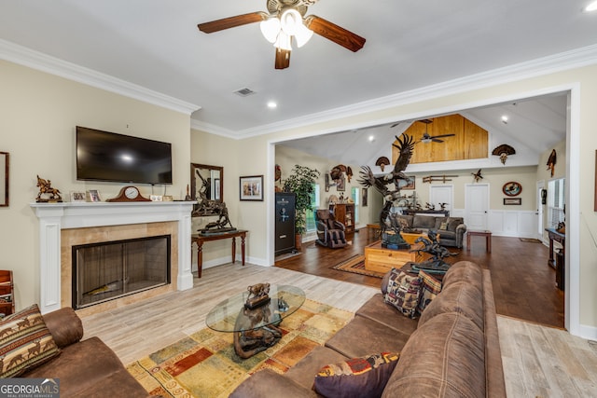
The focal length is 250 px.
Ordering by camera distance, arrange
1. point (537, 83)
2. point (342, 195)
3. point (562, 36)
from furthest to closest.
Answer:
point (342, 195)
point (537, 83)
point (562, 36)

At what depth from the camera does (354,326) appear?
1834 millimetres

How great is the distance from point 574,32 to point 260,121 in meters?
4.05

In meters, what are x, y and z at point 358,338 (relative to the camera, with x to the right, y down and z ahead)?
(0.40, 0.92, 1.67)

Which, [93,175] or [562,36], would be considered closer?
[562,36]

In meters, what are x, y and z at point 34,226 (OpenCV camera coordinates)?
(-2.75, 0.28, 2.66)

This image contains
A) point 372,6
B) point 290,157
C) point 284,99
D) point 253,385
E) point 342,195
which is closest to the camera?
point 253,385

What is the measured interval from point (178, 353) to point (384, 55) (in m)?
3.45

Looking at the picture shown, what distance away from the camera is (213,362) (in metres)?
2.10

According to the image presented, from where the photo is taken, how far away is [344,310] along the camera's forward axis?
306 cm

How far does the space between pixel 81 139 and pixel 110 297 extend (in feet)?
6.34

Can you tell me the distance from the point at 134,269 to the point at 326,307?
268cm

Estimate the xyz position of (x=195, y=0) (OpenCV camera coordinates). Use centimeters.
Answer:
(-76, -147, 188)

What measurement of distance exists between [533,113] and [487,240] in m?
3.09

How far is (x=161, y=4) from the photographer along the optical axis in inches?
75.4

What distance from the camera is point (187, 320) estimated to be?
9.32 feet

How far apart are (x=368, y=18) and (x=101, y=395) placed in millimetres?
2959

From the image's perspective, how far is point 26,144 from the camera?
262 cm

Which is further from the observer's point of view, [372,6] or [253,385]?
[372,6]

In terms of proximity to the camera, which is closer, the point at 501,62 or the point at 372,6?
the point at 372,6

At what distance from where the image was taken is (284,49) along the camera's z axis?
178cm

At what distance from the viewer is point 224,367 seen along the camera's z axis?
2.04 meters

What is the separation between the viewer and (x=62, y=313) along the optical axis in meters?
1.70
